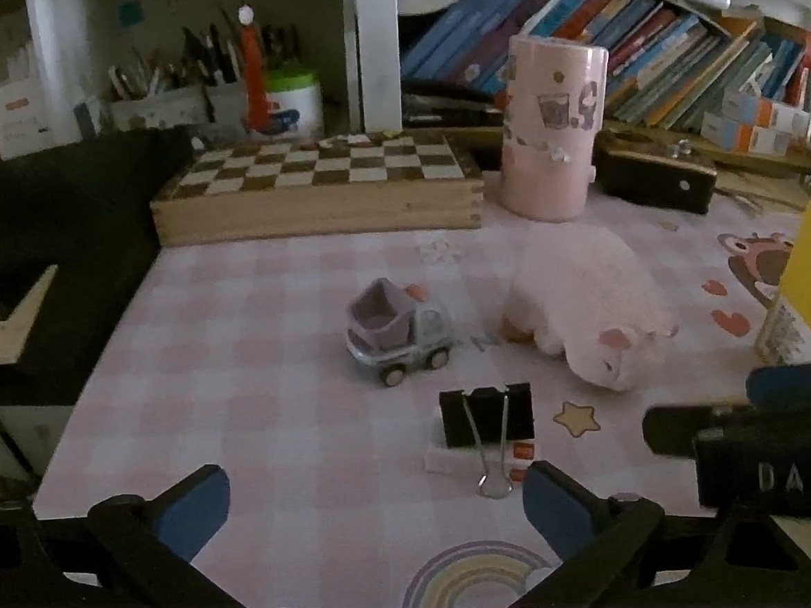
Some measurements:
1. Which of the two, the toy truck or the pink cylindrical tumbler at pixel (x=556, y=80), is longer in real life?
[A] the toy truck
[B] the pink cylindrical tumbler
B
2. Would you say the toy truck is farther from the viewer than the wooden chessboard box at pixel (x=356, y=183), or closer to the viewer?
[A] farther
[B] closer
B
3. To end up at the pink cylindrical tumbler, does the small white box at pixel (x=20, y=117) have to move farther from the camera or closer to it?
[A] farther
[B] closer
B
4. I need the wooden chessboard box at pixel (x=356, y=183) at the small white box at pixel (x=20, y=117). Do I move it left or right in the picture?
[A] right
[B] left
B
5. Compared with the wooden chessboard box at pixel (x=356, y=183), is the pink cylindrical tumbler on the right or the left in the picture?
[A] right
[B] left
A
